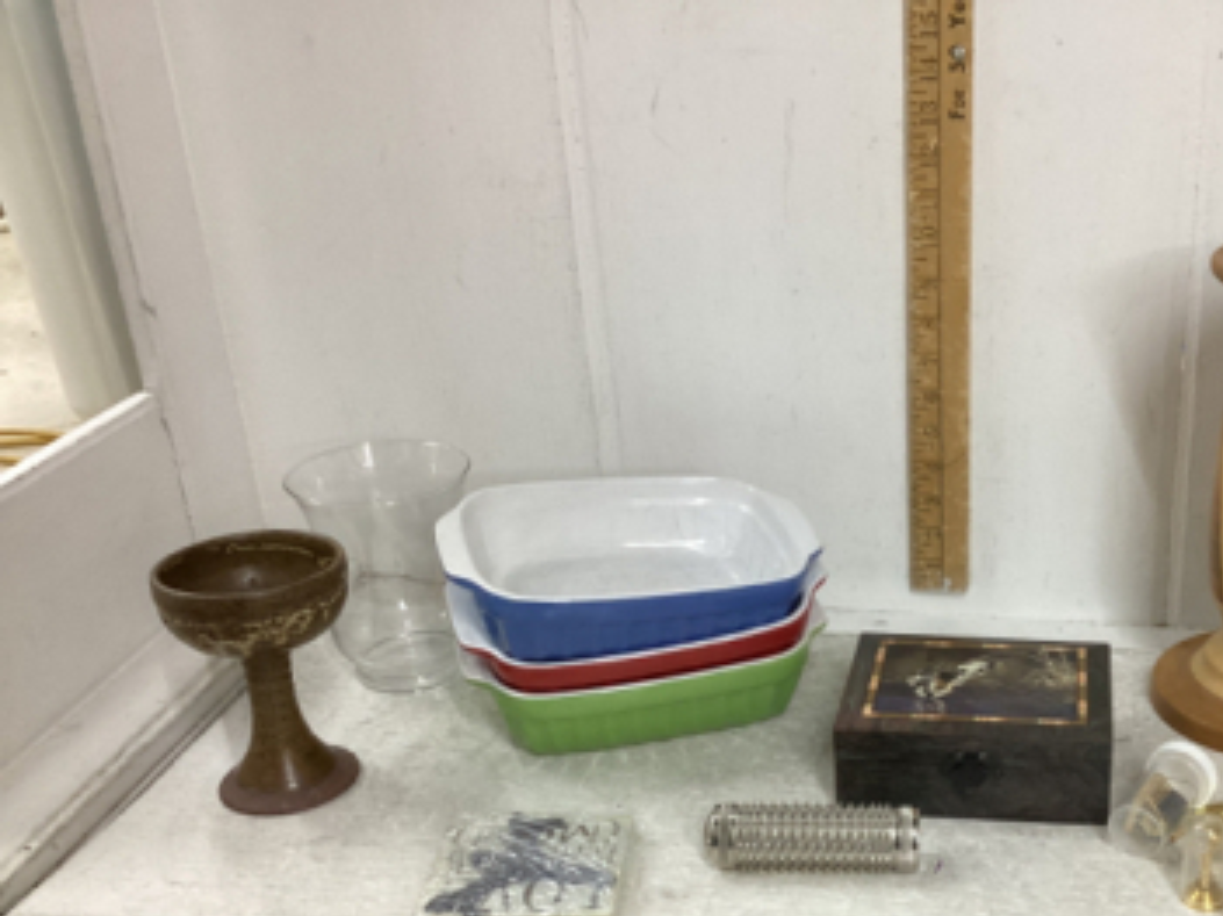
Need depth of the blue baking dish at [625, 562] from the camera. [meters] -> The blue baking dish at [625, 562] sits about 1.243 m away.
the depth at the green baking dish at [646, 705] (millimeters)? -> I'd say 1168 mm.
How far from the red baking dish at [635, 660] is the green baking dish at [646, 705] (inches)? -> About 1.2 in apart.
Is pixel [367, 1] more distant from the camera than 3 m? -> No
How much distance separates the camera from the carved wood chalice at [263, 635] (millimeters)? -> Roughly 1091 mm.
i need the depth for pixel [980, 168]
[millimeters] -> I'd say 1185 mm.
